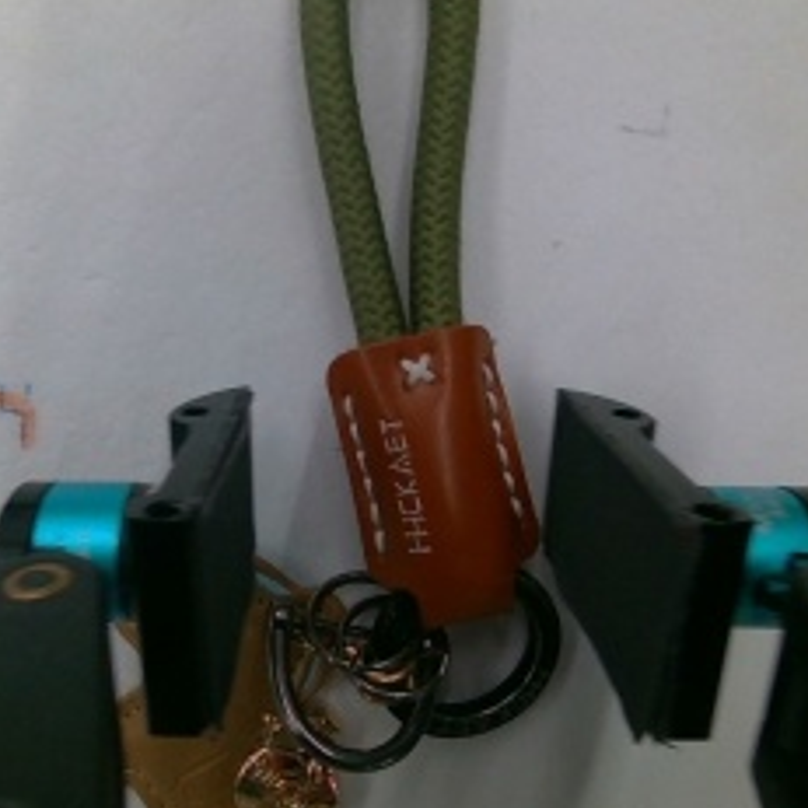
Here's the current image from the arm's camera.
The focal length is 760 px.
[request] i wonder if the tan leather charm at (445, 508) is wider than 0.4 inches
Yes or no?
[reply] Yes
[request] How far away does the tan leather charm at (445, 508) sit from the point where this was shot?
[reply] 96 millimeters
